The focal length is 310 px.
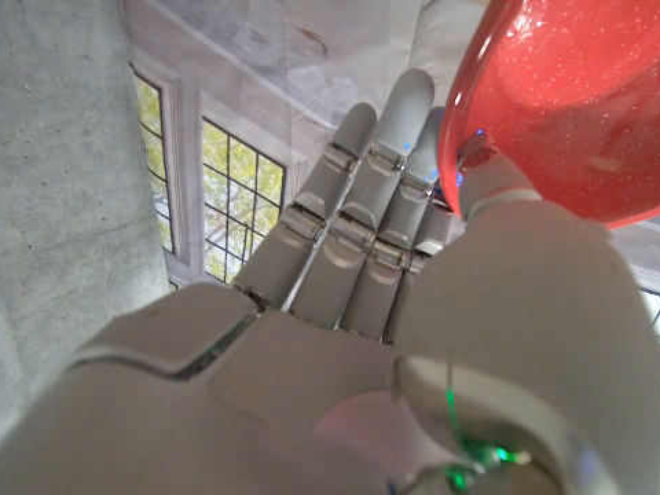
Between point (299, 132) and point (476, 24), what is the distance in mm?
299

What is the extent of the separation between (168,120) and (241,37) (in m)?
0.20

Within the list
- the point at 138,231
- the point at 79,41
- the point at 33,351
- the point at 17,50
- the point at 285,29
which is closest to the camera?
the point at 285,29

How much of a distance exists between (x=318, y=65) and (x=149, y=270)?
69.8 centimetres

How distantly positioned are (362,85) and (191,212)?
1.333 feet

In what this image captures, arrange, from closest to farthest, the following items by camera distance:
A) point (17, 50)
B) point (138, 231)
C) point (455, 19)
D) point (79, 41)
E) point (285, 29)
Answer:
point (455, 19)
point (285, 29)
point (17, 50)
point (79, 41)
point (138, 231)

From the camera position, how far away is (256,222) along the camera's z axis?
61.2cm

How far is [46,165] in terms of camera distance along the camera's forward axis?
0.61 metres

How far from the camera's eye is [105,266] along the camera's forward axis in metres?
0.78

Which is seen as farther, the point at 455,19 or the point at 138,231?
the point at 138,231

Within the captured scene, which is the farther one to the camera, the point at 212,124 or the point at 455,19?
the point at 212,124

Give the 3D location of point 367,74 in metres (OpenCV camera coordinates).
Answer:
(0.060, -0.241, 0.468)

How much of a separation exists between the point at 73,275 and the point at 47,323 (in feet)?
0.31

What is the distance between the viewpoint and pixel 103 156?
2.300ft

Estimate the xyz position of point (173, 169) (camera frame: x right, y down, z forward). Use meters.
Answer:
(-0.290, -0.135, 0.636)

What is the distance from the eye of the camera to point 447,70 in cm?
43.6

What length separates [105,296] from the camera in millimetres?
796

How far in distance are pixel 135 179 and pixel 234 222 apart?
31.5 centimetres

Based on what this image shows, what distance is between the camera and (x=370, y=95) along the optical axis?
0.47m

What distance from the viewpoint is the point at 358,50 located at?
0.46m

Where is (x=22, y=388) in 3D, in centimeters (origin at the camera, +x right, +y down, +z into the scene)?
(-58.9, 25.6, 68.2)

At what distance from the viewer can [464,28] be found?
0.42 meters

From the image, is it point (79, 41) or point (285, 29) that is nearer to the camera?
point (285, 29)
